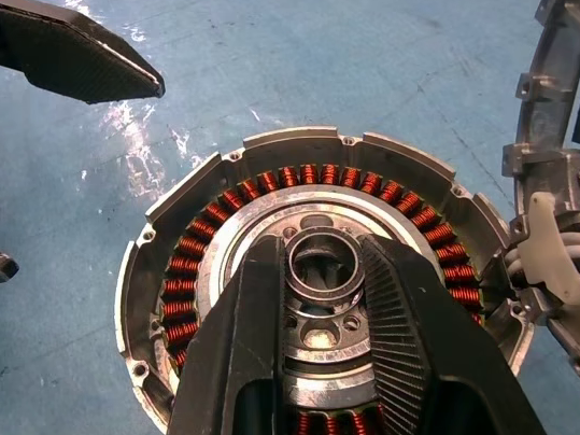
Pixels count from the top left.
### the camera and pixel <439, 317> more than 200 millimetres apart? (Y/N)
N.

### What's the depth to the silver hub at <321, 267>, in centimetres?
Around 11.4 centimetres.

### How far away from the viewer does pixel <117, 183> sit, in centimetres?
It's 17.2 centimetres away.

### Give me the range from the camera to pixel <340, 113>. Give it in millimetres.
192 millimetres.

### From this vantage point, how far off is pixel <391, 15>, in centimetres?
The camera is 23.6 centimetres from pixel <391, 15>.

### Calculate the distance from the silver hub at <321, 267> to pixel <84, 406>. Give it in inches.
Roughly 3.1 inches in a straight line.

